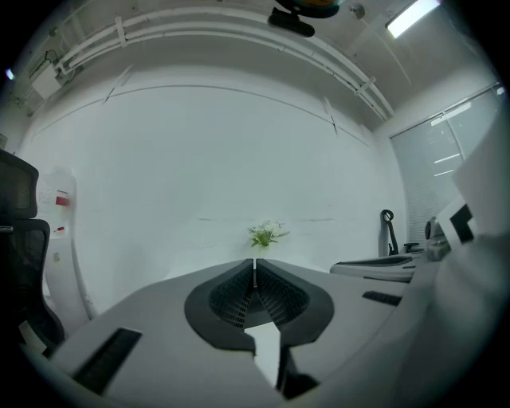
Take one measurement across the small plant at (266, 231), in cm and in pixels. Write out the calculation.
Physical size ≈ 11.0 cm
Edges: (262, 222), (271, 243)
Size in the image = √((271 - 262)² + (243 - 222)²) = 23 px
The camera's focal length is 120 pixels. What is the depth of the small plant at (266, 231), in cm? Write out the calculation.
Depth = focal length · physical size / size in the image = 120 · 11.0 / 23 = 57.4 cm
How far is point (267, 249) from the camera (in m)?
0.564
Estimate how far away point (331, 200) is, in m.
0.864
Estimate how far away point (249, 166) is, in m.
0.697
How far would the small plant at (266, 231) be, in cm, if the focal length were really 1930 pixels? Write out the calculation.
Depth = focal length · physical size / size in the image = 1930 · 11.0 / 23 = 923.0 cm
